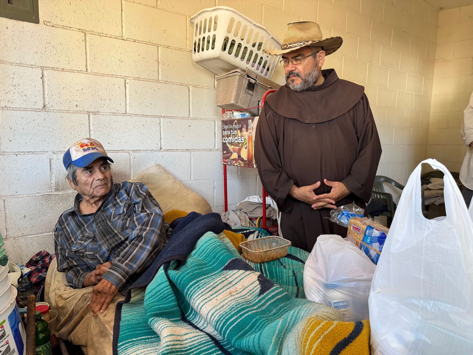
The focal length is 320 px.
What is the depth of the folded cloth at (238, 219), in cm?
240.6
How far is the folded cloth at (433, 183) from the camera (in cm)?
372.3
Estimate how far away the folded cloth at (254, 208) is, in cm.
250.0
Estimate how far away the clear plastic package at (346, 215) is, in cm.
121.7
